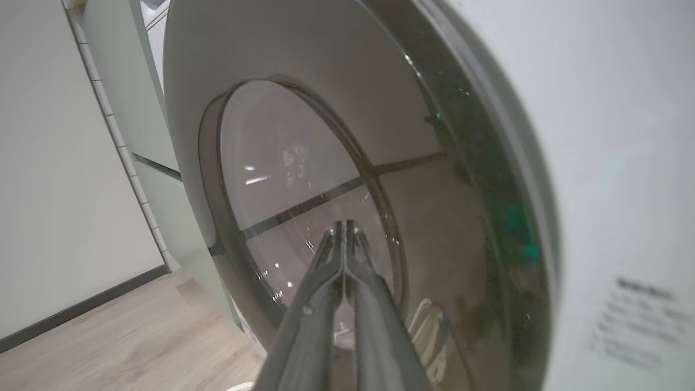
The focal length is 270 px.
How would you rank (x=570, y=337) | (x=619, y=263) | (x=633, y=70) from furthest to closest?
(x=570, y=337) > (x=619, y=263) > (x=633, y=70)

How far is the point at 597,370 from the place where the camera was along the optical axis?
125mm

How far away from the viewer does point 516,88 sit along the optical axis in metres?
0.104

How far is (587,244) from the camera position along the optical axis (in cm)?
10.9

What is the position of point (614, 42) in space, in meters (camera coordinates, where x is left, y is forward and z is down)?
(-0.090, 0.083, -0.051)

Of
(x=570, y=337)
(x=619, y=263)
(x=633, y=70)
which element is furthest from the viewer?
(x=570, y=337)

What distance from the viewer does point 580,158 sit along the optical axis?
10.1cm

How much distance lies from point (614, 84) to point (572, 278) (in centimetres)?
8.3

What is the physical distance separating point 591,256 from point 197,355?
2.727ft

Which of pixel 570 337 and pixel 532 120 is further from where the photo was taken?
pixel 570 337

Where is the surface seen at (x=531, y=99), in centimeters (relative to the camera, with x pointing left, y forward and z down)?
(-7.3, 10.3, -3.8)

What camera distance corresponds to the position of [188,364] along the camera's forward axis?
645 mm

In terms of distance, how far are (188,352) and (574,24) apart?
2.943 feet

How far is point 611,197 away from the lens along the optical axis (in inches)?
3.90

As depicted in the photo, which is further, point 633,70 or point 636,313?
point 636,313

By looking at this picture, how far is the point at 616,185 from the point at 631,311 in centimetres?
5.9

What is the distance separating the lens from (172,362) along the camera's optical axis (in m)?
0.652

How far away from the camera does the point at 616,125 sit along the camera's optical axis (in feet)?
0.297

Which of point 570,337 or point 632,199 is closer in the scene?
point 632,199

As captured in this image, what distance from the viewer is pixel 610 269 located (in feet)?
0.352

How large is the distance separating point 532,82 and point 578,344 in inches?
5.05

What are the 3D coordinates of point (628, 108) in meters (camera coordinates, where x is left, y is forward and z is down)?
(-0.098, 0.087, -0.030)

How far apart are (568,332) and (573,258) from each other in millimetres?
44
